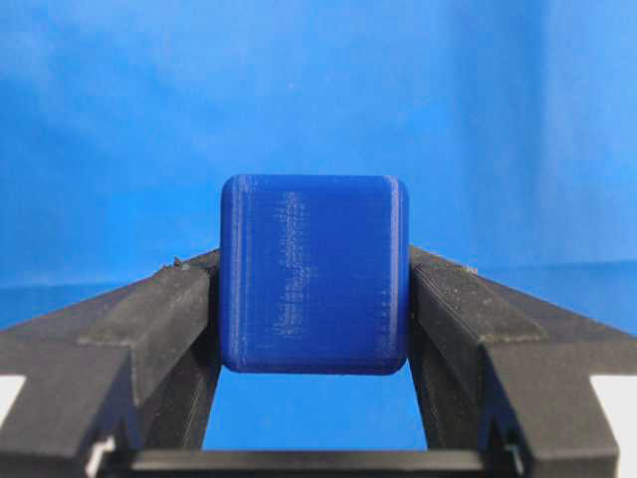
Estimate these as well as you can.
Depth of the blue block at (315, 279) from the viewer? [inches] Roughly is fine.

5

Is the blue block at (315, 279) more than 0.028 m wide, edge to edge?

yes

